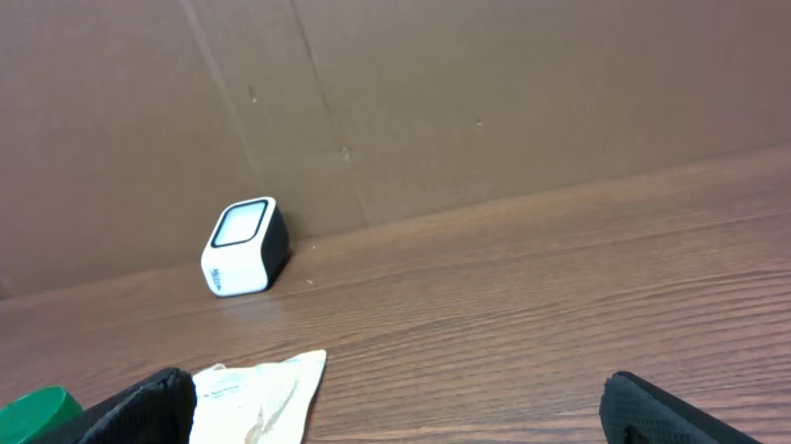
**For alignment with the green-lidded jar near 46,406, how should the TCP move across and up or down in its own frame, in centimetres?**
left by 25.4 cm, down by 16.6 cm

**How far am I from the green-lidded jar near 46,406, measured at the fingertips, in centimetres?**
33.8 cm

